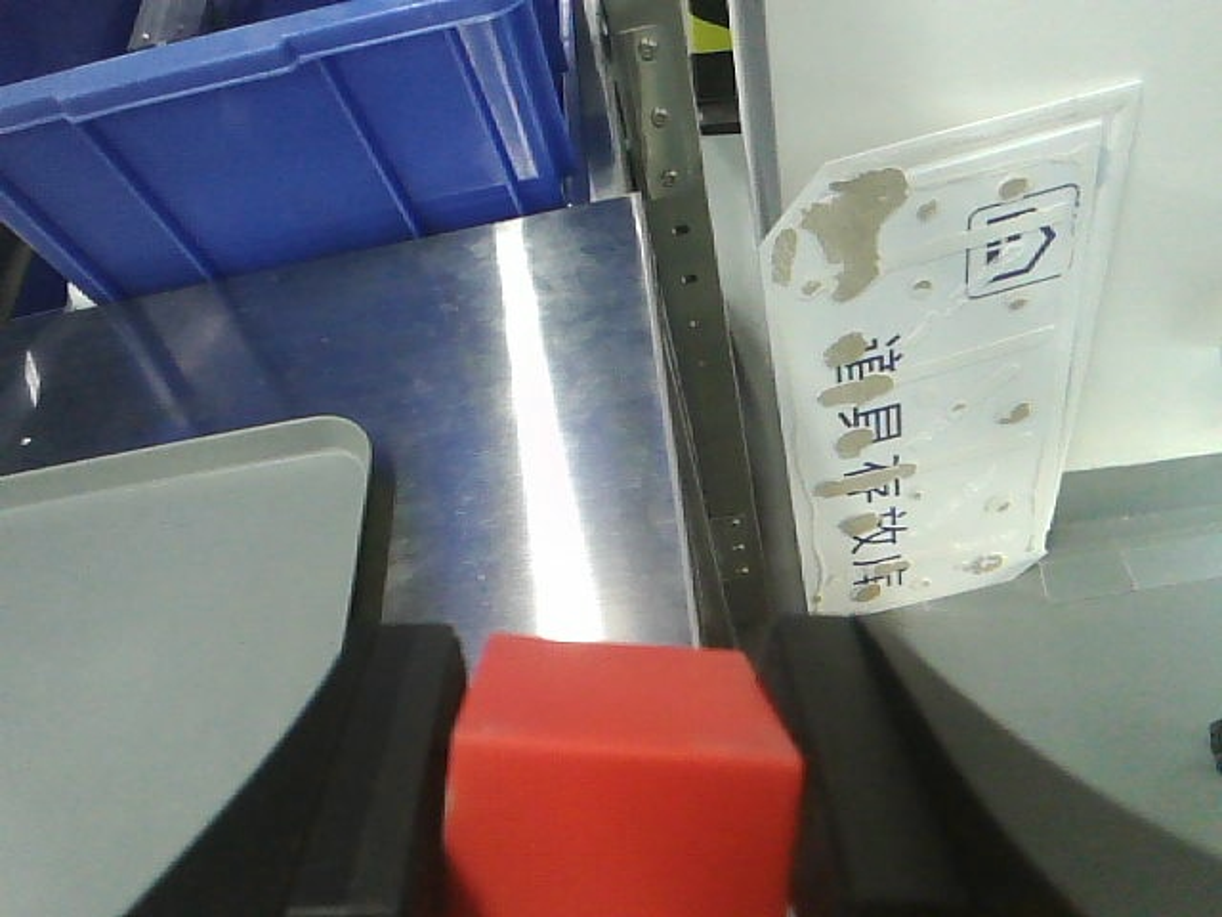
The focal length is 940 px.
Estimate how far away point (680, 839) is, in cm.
8.8
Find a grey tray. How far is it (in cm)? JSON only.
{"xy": [176, 577], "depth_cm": 42.4}
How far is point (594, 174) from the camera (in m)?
0.59
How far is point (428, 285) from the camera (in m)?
0.54
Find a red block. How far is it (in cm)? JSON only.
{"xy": [625, 778], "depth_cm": 8.7}
